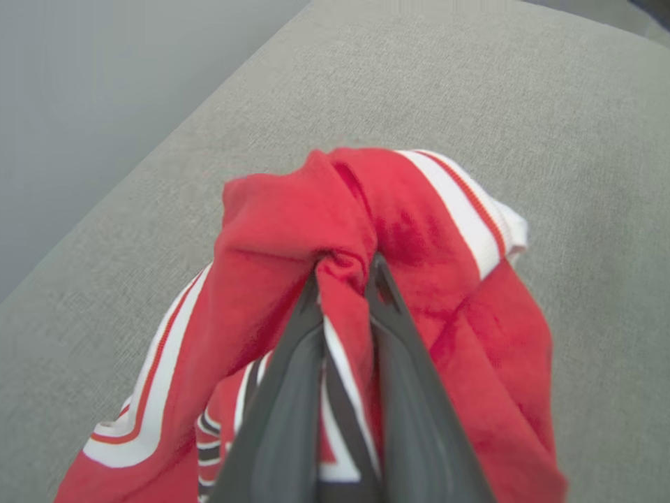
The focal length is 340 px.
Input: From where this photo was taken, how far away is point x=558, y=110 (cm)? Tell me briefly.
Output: Close to 31.2 cm.
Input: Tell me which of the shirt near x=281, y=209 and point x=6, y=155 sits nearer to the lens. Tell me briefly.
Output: It looks like the shirt near x=281, y=209 is nearer.
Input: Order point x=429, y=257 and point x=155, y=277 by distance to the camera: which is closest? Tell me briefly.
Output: That's point x=429, y=257.
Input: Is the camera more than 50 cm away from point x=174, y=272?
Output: No.
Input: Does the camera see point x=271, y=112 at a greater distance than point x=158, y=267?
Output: Yes.
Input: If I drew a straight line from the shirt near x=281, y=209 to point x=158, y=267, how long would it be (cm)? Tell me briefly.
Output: It's about 19.9 cm.
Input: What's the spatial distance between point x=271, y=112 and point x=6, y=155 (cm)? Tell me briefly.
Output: Close to 30.9 cm.
